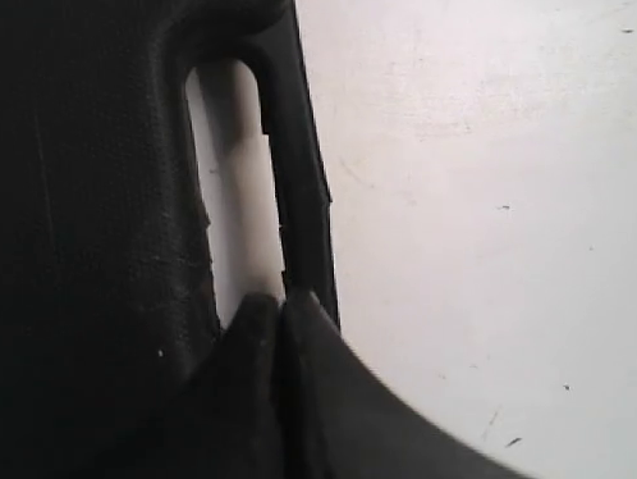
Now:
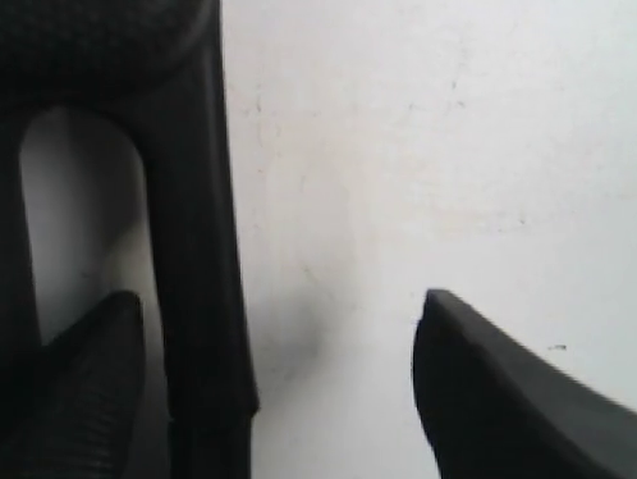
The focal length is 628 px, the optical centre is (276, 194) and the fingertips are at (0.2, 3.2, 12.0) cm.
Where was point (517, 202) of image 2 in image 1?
[463, 116]
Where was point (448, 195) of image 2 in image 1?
[421, 114]
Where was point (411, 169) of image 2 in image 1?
[396, 100]
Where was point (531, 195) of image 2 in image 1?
[470, 111]
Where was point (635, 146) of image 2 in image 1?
[527, 80]
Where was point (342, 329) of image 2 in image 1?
[367, 201]
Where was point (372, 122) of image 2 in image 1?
[370, 73]
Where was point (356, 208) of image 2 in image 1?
[367, 124]
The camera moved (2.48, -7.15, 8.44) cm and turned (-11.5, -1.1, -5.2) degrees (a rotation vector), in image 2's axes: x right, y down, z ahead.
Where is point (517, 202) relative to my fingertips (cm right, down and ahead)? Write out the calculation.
In image 1: (463, 116)
Lens distortion: small
Without the rotation = (463, 116) rotated by (11.5, 1.1, 5.2) degrees = (497, 1)
Disparity in y = 1 - 202 = -201 px
Pixels from centre = 1 - 194 = -193 px
Depth = (focal length · move down - pixels from centre · move ahead) / disparity = (628 · (-7.15) - (-193) · 8.44) / (-201) = (-4490.2 - (-1628.92)) / (-201) = -2861.28 / (-201) = 14.2 cm
Right of the camera = (x - centre x) · depth / focal length = (517 - 276) · 14.2 / 628 = 5.4 cm
Down from the camera = (y - centre y) · depth / focal length = (202 - 194) · 14.2 / 628 = 0.2 cm
From the fingertips = (right, down, depth) - fingertips = (5.4, 0.2, 14.2) - (0.2, 3.2, 12.0) = (5.2, -3.0, 2.2) cm
If I closed now, would that point be between the fingertips? no
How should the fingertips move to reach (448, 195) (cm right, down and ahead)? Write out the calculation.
In image 1: (421, 114)
Lens distortion: small
Without the rotation = (421, 114) rotated by (11.5, 1.1, 5.2) degrees = (454, -5)
Disparity in y = -5 - 195 = -200 px
Pixels from centre = -5 - 194 = -199 px
Depth = (focal length · move down - pixels from centre · move ahead) / disparity = (628 · (-7.15) - (-199) · 8.44) / (-200) = (-4490.2 - (-1679.56)) / (-200) = -2810.64 / (-200) = 14.1 cm
Right of the camera = (x - centre x) · depth / focal length = (448 - 276) · 14.1 / 628 = 3.9 cm
Down from the camera = (y - centre y) · depth / focal length = (195 - 194) · 14.1 / 628 = 0.0 cm
From the fingertips = (right, down, depth) - fingertips = (3.9, 0.0, 14.1) - (0.2, 3.2, 12.0) = (3.7, -3.2, 2.1) cm
If I closed now, would that point be between the fingertips? no
